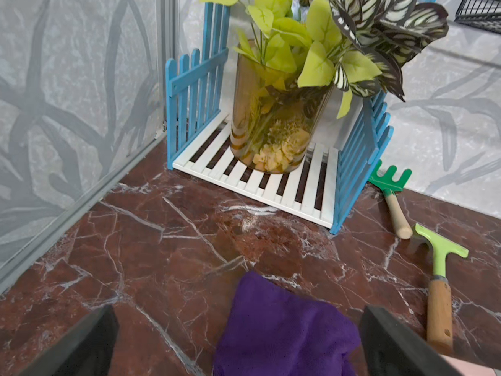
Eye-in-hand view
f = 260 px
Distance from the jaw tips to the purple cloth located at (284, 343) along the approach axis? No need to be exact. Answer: Still 9 cm.
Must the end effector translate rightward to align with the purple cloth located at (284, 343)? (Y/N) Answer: Y
